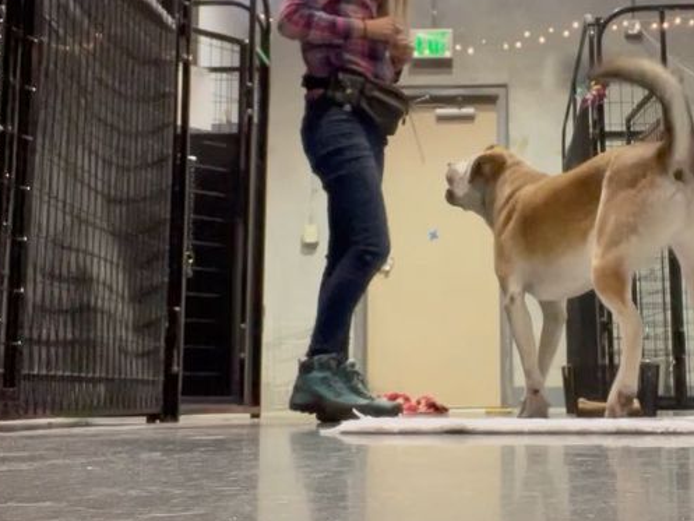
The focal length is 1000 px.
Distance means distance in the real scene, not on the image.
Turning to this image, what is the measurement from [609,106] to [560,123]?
6.24 ft

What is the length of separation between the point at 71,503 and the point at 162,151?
274 cm

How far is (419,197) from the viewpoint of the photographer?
7.18 m

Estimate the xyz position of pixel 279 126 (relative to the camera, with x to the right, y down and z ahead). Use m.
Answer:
(-0.47, -0.97, 7.31)

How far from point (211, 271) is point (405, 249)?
117 inches

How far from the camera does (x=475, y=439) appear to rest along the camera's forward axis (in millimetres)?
2004

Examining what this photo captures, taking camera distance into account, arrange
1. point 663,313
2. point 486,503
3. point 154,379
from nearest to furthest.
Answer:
point 486,503 < point 154,379 < point 663,313

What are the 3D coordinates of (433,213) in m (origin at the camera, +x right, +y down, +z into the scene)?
(0.62, -0.34, 7.15)

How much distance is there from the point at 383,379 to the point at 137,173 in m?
3.86

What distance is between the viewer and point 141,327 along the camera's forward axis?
3514 millimetres

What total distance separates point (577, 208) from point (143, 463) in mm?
2027

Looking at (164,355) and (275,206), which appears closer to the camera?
(164,355)

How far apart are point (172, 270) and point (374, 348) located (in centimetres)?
353

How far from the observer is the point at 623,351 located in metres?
2.97

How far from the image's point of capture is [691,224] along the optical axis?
2.87 m

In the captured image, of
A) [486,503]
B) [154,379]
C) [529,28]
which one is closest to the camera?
[486,503]

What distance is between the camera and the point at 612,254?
9.56 ft

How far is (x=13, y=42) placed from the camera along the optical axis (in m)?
2.66

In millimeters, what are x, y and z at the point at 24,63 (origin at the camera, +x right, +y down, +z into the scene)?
(-823, -509, 2684)

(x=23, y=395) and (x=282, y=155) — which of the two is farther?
(x=282, y=155)

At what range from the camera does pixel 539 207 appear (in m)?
3.32

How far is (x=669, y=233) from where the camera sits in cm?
287
